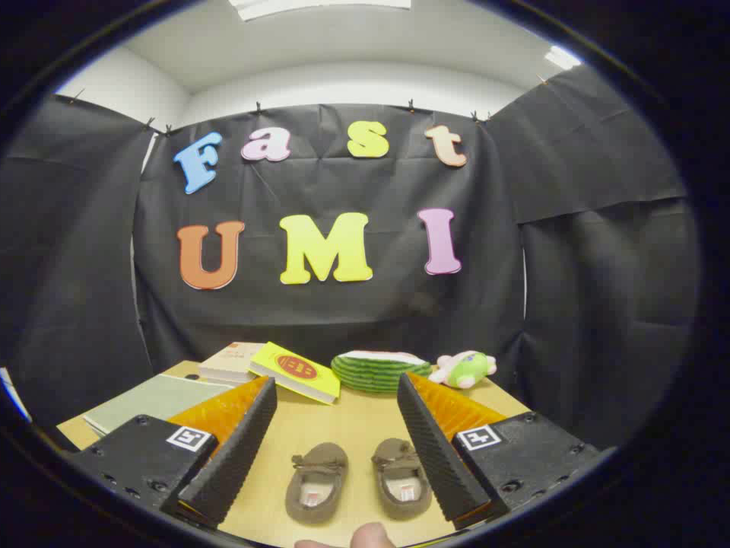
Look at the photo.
What's the camera's distance to the green striped cushion seen at column 379, row 371? -> Around 64 centimeters.
Let me know whether the table seen at column 360, row 426 is farther from the camera than 30 centimeters. Write 1 for yes and 0 for no. -> 1
is the camera less than 4 centimeters away from point column 494, row 431
Write 1 for yes and 0 for no. -> 0
How far off is the green striped cushion seen at column 379, row 371 from the grey folder seen at column 158, row 399? -> Around 56 centimeters.
Looking at this photo, what's the depth of the grey folder seen at column 158, row 399? -> Around 32 centimeters.
